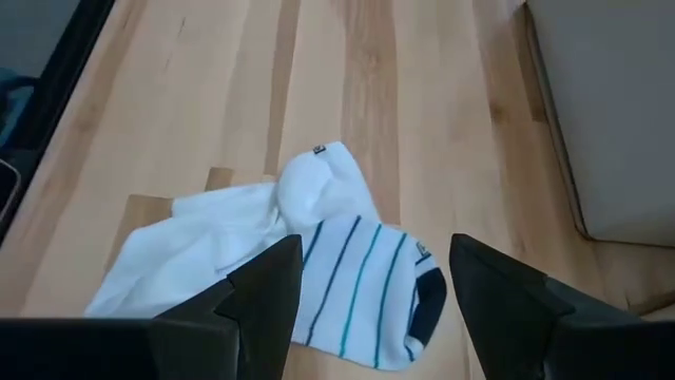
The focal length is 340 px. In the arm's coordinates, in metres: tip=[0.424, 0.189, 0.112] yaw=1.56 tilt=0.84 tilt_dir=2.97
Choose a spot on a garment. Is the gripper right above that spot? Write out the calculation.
Garment: at (373, 283)
Spot straight below the gripper: (329, 301)
Offset right in the image ≈ 0.027 m
Offset up in the image ≈ 0.011 m
Image right, in the arm's axes = (cos(yaw), sin(yaw)) = (cos(1.56), sin(1.56)) = (0.011, 1.000)
Image up, in the arm's axes = (-sin(yaw), cos(yaw)) = (-1.000, 0.011)
Move = offset right · image right + offset up · image up = 0.027 · (0.011, 1.000) + 0.011 · (-1.000, 0.011) = (-0.011, 0.027) m
New position = tip + move = (0.424, 0.189) + (-0.011, 0.027) = (0.413, 0.216) m
Distance to move = √((-0.011)² + 0.027²) = 0.029 m
Lined up (within 0.02 m)? 0.029 ≥ 0.02, so no
